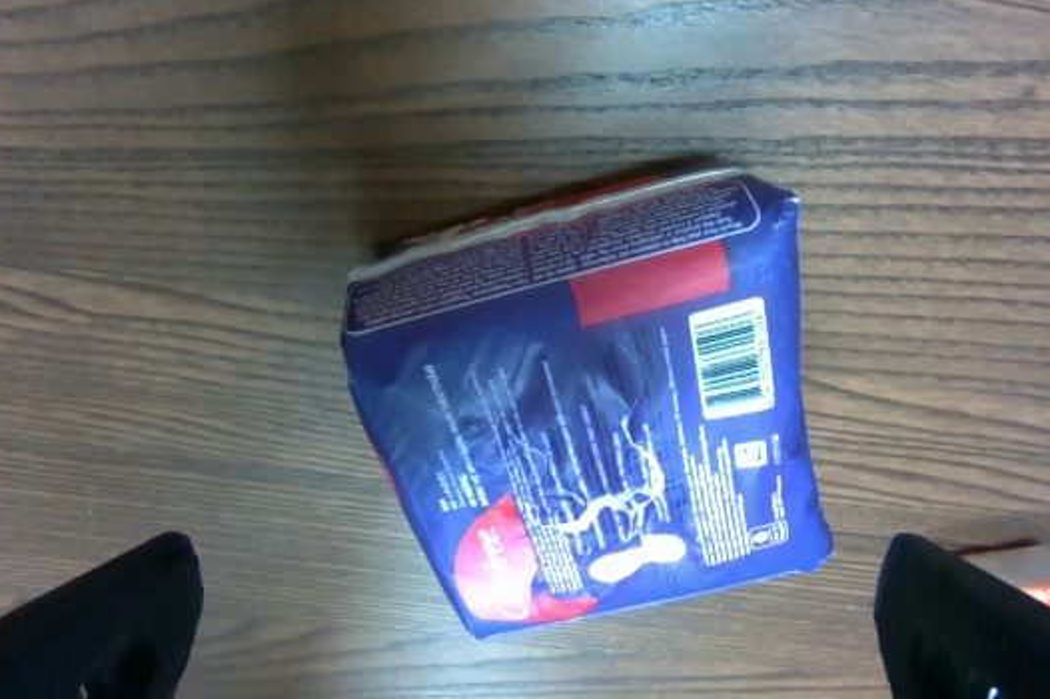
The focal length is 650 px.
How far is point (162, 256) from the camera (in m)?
0.211
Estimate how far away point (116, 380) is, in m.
0.233
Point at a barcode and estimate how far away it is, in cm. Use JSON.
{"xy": [729, 328], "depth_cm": 16.0}
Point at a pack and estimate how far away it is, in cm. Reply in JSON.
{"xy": [569, 336], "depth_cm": 16.0}
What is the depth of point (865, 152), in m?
0.197
